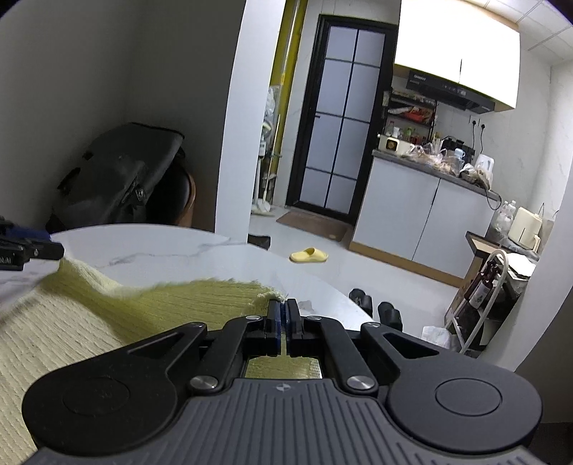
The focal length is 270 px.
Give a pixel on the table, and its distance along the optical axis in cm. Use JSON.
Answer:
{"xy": [161, 250], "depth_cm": 32.9}

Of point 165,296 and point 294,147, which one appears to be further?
point 294,147

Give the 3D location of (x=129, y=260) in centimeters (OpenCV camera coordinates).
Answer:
(-19.4, 2.3, 29.4)

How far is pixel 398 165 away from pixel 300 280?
5.197ft

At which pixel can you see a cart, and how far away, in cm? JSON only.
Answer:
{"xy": [504, 278], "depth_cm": 75.1}

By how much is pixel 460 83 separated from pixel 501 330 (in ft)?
5.24

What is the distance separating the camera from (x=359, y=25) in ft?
5.56

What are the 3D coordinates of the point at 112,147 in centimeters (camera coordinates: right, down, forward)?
(-50.6, -28.3, 63.1)

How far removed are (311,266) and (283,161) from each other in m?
1.17

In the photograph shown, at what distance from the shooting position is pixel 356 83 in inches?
77.06

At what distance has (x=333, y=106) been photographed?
83.23 inches

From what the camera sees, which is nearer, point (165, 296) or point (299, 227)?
point (165, 296)

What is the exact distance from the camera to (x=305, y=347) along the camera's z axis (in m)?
0.10

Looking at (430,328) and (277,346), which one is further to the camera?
(430,328)

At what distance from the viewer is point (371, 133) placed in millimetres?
2052

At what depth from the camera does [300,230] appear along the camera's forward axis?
224.5 cm

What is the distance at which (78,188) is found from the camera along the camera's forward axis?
0.58 metres

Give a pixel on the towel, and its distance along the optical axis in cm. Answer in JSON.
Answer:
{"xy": [107, 322], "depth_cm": 16.5}

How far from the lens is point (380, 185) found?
1.70 meters

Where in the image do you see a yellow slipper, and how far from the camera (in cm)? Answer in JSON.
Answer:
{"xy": [309, 255], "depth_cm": 179.6}

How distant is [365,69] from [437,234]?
1.51 meters
